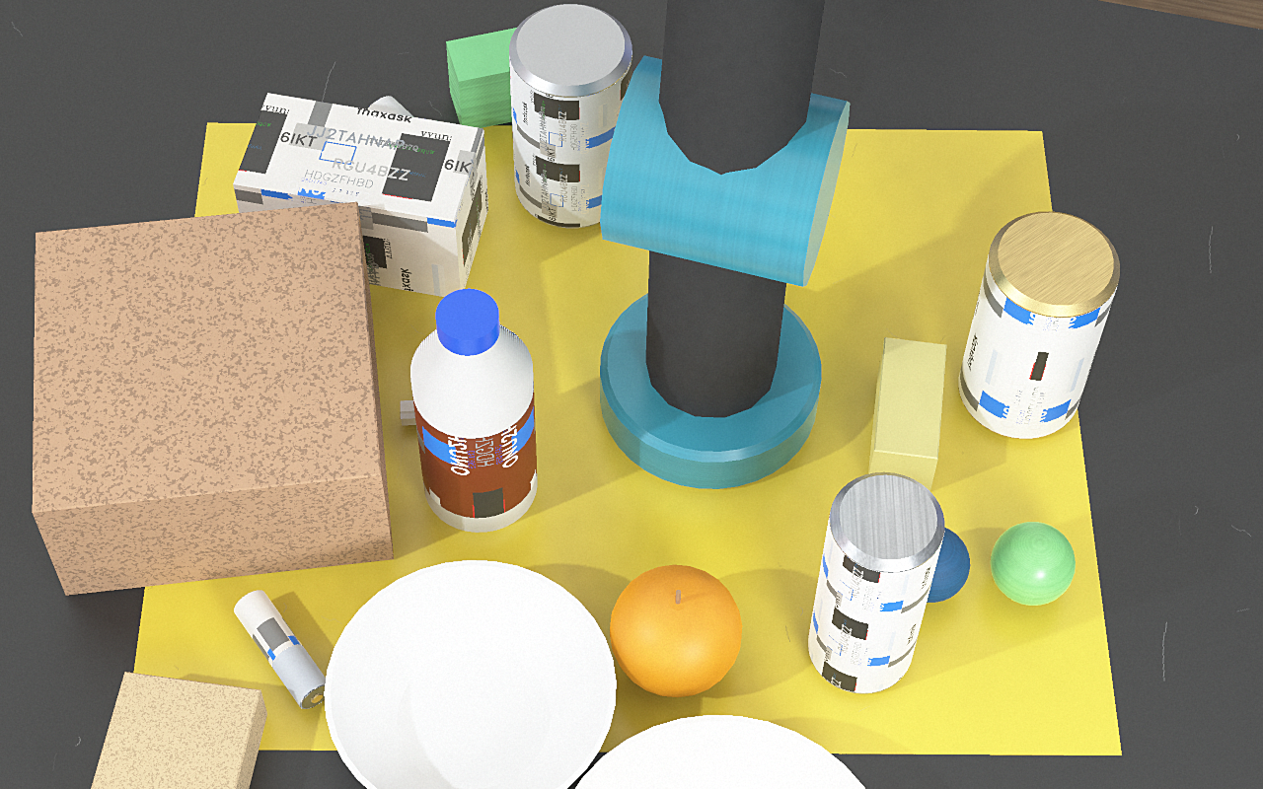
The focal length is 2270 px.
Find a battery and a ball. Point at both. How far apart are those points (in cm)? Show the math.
Battery: pixel (281, 648), depth ≈ 113.0 cm
Ball: pixel (1032, 563), depth ≈ 113.8 cm
Difference across the image ≈ 37.7 cm
Depth difference = 113.8 − 113.0 = 0.8 cm
Straight-line distance = √(difference across the image² + depth difference²) = √(37.7² + 0.8²) = 37.7 cm
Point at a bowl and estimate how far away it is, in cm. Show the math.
Location: (470, 682)
Edge pixels: (327, 674), (614, 674)
Size in the image = 614 − 327 = 287 px
Actual size ≈ 13.9 cm
Depth = focal length × actual size / size in the image = 2270 × 13.9 / 287 = 109.9 cm
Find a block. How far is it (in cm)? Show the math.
Location: (908, 409)
Edge pixels: (874, 410), (941, 417)
Size in the image = √((941 − 874)² + (417 − 410)²) = 67 px
Actual size ≈ 3.5 cm
Depth = focal length × actual size / size in the image = 2270 × 3.5 / 67 = 118.6 cm
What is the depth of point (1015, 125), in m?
1.347
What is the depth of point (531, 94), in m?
1.209
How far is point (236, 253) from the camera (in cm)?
118.1
